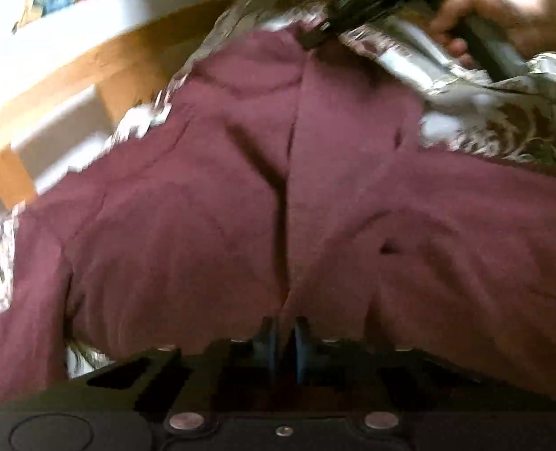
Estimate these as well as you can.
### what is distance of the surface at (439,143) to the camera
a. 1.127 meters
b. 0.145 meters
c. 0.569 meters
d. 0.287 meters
d

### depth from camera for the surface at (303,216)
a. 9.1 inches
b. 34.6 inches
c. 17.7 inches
a

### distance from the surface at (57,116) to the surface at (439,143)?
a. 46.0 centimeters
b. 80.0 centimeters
a

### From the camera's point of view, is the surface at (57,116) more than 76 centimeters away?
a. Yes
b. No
b

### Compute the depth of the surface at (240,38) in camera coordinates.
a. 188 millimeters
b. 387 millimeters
b

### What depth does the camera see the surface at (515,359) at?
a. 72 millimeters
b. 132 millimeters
b

